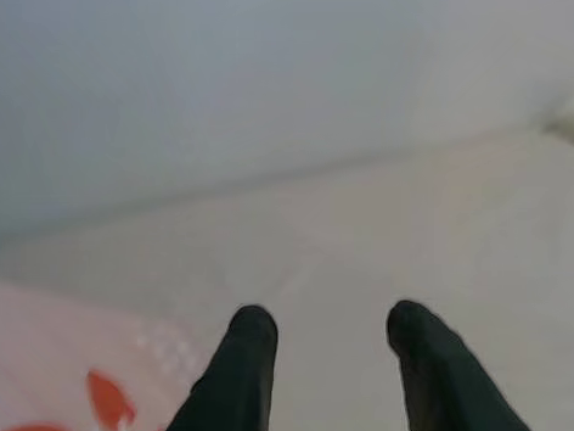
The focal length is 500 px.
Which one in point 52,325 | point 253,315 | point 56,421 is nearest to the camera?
point 253,315

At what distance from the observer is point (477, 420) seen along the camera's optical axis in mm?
67

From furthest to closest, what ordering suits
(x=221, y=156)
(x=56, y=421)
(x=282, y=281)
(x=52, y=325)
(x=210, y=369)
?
(x=221, y=156) > (x=282, y=281) > (x=52, y=325) > (x=56, y=421) > (x=210, y=369)

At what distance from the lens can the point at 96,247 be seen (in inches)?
32.73

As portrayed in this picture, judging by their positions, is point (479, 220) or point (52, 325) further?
point (479, 220)

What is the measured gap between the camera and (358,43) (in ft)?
2.988

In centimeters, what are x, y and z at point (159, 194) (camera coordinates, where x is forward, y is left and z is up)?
(91.1, 23.1, 3.8)

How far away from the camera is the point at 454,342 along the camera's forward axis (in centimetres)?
8.5

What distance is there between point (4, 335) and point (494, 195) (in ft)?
2.676

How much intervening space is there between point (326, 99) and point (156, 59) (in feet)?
1.024

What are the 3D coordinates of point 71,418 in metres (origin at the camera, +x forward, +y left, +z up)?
(0.363, 0.161, -0.151)

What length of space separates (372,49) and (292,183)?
0.944ft

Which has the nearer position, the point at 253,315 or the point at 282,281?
the point at 253,315

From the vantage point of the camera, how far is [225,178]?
94.1 centimetres

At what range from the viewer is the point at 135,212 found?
902 mm

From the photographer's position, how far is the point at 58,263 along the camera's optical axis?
80.9 cm

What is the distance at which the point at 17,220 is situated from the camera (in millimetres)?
854

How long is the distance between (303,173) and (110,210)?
372mm

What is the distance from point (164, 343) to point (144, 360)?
0.202ft

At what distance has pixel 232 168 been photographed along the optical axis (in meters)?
0.937

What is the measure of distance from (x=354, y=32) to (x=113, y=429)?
76.2 cm

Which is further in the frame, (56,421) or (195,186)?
(195,186)

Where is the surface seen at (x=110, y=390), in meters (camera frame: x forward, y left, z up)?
(0.411, 0.149, -0.147)
